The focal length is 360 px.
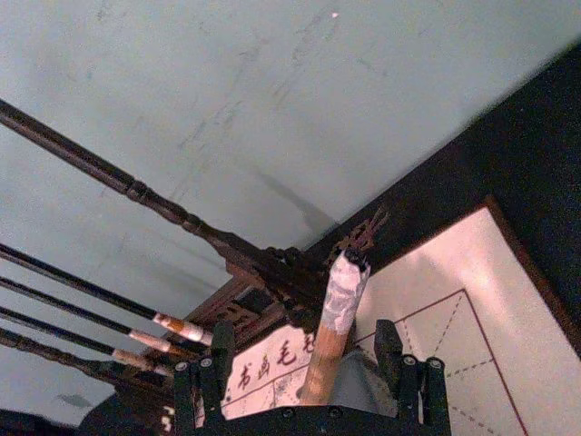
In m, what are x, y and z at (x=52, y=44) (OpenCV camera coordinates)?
(-0.188, -0.138, 0.281)

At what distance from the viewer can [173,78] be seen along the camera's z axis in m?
0.300

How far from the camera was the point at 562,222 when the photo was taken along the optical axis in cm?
21.8

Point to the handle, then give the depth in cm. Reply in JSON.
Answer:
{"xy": [338, 301], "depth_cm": 14.2}

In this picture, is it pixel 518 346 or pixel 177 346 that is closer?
pixel 518 346

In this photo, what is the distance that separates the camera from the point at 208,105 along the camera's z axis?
31.7 cm

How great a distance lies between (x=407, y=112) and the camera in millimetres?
322

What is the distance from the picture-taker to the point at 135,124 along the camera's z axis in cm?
32.9

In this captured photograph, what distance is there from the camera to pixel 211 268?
472 mm

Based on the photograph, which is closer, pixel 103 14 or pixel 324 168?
pixel 103 14

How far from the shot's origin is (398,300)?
11.11 inches

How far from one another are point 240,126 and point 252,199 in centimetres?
8.9

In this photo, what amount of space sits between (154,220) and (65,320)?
0.294 metres

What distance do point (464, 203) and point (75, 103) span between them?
343 millimetres

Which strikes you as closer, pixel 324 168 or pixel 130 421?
pixel 324 168

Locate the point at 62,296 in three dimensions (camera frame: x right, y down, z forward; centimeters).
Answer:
(-33.1, 11.4, 51.8)

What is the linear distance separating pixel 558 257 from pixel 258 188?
263 millimetres

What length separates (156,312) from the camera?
29.8 centimetres
